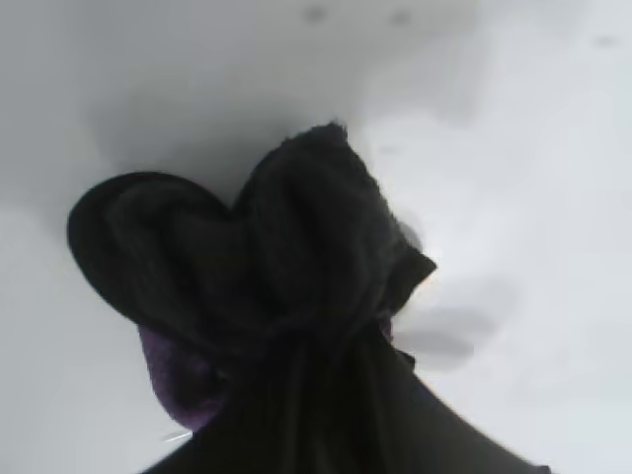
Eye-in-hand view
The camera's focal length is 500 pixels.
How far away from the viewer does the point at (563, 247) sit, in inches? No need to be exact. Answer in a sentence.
Measured from the camera, the point at (563, 247) is 7 inches away.
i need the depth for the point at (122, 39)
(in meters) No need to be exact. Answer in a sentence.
Along the camera's viewing axis, the point at (122, 39) is 0.13 meters out.
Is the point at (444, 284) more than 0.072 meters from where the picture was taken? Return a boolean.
True
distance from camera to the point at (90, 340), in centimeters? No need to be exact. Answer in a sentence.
The camera is separated from the point at (90, 340) by 16 centimeters.
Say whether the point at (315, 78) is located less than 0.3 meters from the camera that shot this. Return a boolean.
True
